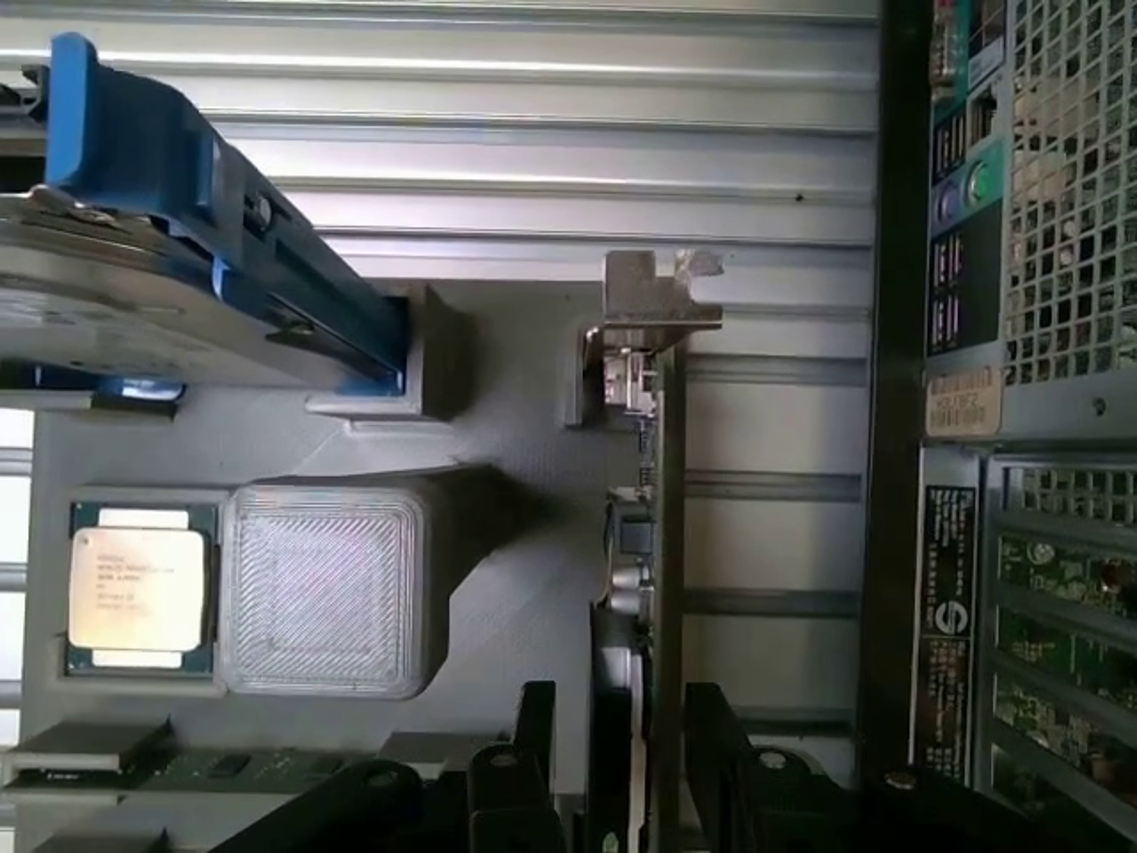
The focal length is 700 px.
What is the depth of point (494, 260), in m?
0.242
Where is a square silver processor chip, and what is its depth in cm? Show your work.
Location: (135, 596)
Endpoints: (69, 587), (204, 592)
Apparent span = sqrt((204 - 69)^2 + (592 - 587)^2) = 135 px
True span ≈ 4.2 cm
Distance = focal length * true span / apparent span = 700 * 4.2 / 135 = 21.8 cm
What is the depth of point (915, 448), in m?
0.217
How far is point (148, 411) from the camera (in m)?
0.225
